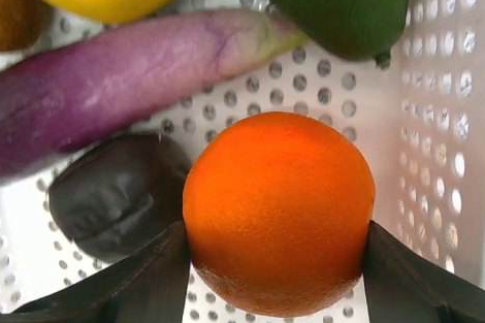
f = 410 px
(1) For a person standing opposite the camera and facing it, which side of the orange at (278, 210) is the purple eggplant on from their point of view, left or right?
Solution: right
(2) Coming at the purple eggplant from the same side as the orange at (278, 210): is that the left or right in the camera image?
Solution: right
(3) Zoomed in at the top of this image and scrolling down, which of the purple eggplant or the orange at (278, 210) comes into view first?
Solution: the purple eggplant
